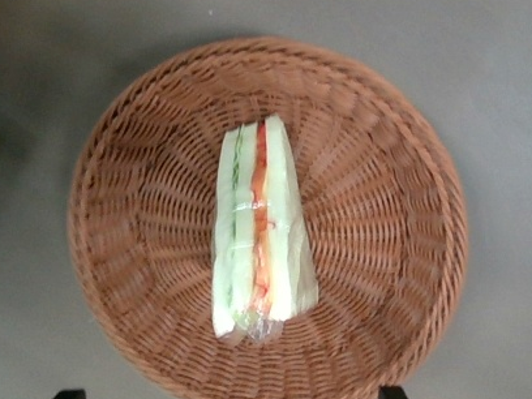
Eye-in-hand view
(1) Sliding the camera sideways to get the round reddish-brown wicker basket at column 131, row 307 out of the shot quickest, which way should it move, right or left?
Solution: Right
(2) Is the right half of the image free of the part of the round reddish-brown wicker basket at column 131, row 307?
Solution: Yes
